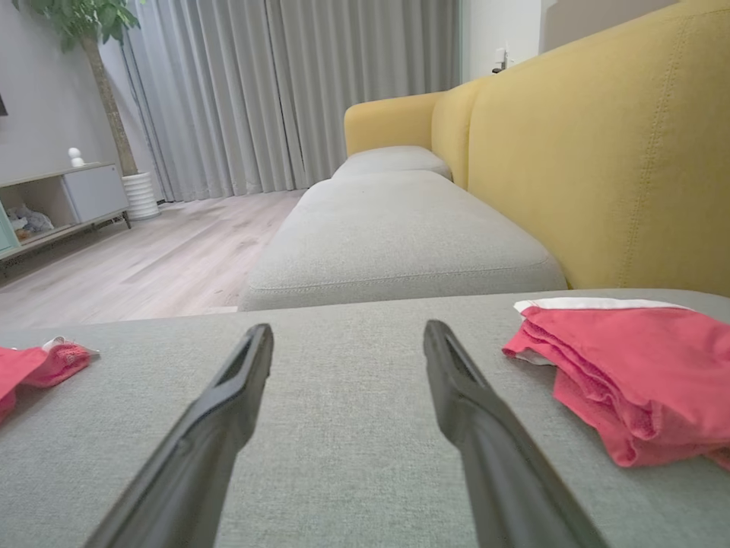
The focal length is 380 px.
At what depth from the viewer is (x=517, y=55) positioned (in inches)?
72.87

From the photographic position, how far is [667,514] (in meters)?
0.180

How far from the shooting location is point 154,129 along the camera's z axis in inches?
138.60

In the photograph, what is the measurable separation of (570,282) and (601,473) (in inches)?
19.61

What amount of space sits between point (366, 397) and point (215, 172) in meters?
3.862

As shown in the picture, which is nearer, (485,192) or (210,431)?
(210,431)

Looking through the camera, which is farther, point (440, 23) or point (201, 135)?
point (201, 135)

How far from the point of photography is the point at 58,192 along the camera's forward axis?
2234mm

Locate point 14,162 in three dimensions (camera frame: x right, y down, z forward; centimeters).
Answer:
(-218.0, -70.3, 220.6)

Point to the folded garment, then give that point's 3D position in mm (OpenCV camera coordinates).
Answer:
(677, 380), at (179, 61, 214)

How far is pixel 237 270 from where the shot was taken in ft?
5.584

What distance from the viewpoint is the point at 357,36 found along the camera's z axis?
127.18 inches

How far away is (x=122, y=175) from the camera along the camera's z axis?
2.990 m

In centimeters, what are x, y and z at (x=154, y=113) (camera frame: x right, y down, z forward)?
(-195.3, -148.8, 346.4)

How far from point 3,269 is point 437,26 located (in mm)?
3502

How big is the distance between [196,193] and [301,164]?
1119mm

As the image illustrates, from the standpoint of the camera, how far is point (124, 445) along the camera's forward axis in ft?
0.782

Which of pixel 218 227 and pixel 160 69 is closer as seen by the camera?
pixel 218 227
